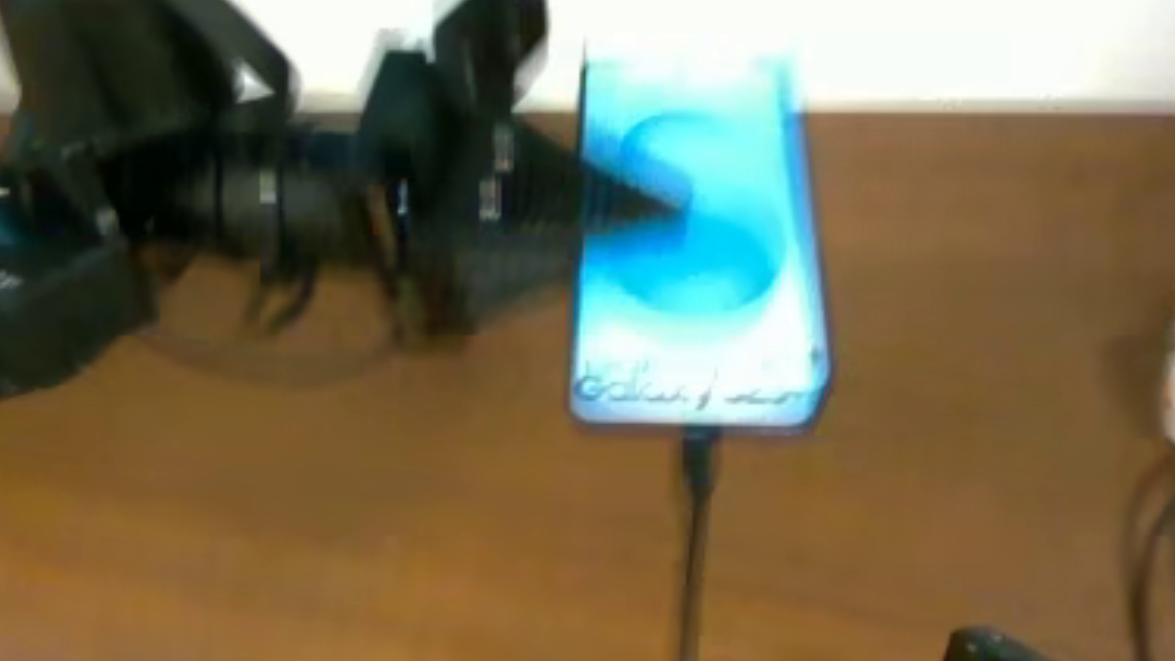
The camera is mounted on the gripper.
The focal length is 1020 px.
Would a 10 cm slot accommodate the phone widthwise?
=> Yes
